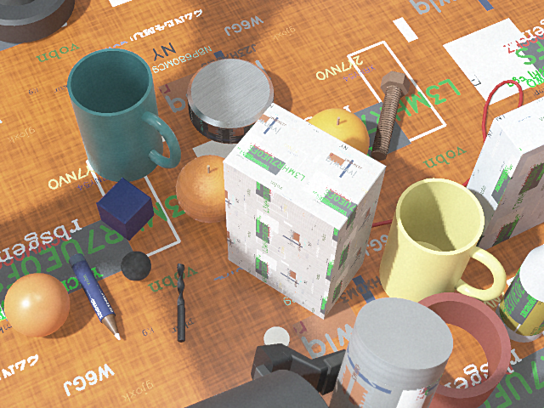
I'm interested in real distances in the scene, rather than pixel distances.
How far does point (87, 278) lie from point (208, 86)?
0.732ft

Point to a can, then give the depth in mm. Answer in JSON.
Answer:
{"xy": [228, 99], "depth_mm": 867}

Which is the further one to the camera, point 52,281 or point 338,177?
point 52,281

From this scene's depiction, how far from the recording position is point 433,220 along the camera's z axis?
79.1 cm

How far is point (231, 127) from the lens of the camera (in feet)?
2.803

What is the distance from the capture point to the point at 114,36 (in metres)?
0.948

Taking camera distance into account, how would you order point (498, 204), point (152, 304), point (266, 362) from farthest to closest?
point (152, 304)
point (498, 204)
point (266, 362)

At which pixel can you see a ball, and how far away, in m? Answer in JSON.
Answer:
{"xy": [36, 304], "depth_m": 0.738}

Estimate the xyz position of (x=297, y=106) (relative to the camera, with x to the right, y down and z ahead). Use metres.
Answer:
(0.026, -0.099, 0.907)

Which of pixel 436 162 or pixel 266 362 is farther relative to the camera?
pixel 436 162

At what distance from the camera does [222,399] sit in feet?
1.443

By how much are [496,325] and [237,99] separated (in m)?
0.323

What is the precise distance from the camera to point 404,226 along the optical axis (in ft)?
2.603

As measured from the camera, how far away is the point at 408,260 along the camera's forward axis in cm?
73.0

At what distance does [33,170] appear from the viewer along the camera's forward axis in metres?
0.863

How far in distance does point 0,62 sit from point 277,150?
0.395 metres

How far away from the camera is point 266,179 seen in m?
0.665

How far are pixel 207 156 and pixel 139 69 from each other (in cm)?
10.0

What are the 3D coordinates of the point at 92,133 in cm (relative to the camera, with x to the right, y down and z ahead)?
(-16.0, -6.2, 79.5)
